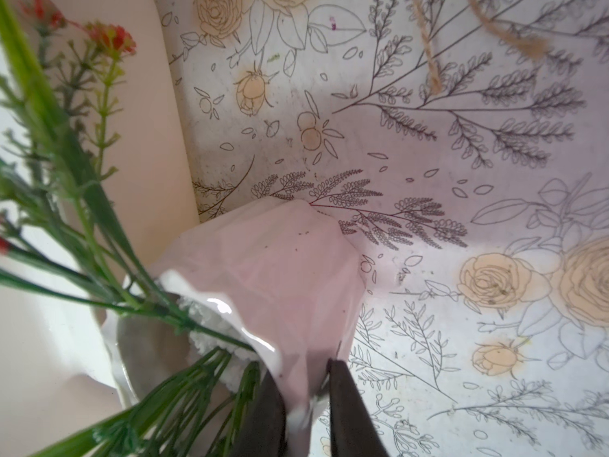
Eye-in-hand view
From where the picture was taken, the surface at <414, 216> is about 0.13 m away.
From the lens, the surface at <310, 187> is about 0.14 m away.
Relative to the camera, the surface at <290, 36> sits at a depth of 0.12 m.
Of the surface at <521, 60> and the surface at <221, 191>, the more distant from the viewpoint is the surface at <221, 191>.
Along the camera's viewing axis, the surface at <488, 88> is 0.10 m out.
The camera sees the surface at <564, 172> at a depth of 0.10 m.
The real-world distance between the surface at <521, 60> and the surface at <221, 191> is approximately 0.15 m.
